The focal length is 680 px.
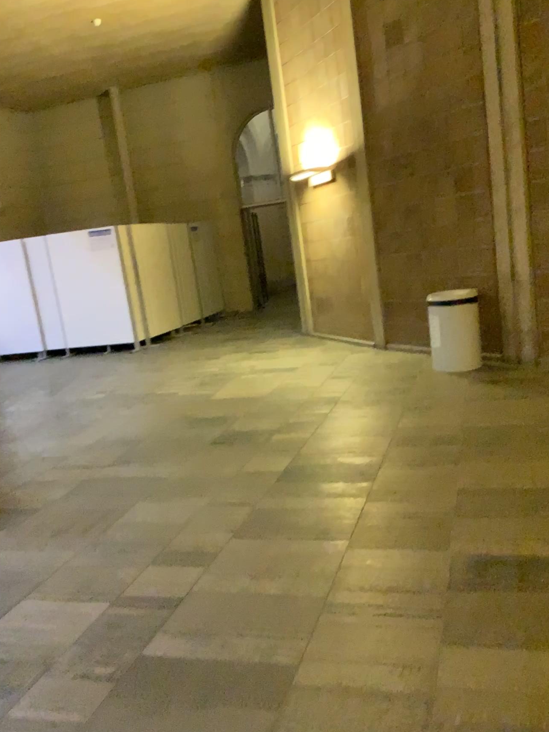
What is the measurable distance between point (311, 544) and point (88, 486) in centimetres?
180

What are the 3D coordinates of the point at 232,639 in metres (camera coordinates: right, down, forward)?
(-0.15, 1.00, 2.48)

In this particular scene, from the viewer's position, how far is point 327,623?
98.2 inches

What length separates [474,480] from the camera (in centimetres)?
370

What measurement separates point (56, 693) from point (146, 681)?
11.9 inches

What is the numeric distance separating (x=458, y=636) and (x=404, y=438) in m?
2.29

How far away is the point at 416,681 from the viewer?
2.11 m

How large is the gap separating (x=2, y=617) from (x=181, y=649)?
0.89m

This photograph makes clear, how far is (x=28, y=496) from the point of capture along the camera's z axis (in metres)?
4.28

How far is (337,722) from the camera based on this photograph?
1.98m

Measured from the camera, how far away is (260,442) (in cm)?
486

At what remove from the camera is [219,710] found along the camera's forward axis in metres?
2.11

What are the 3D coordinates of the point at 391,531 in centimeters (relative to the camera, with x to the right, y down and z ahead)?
(55, 78, 319)

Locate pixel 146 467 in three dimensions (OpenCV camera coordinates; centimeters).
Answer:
(-87, 69, 461)

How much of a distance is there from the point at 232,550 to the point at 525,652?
1.44m

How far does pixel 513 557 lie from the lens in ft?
9.19

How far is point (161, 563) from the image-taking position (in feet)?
10.4
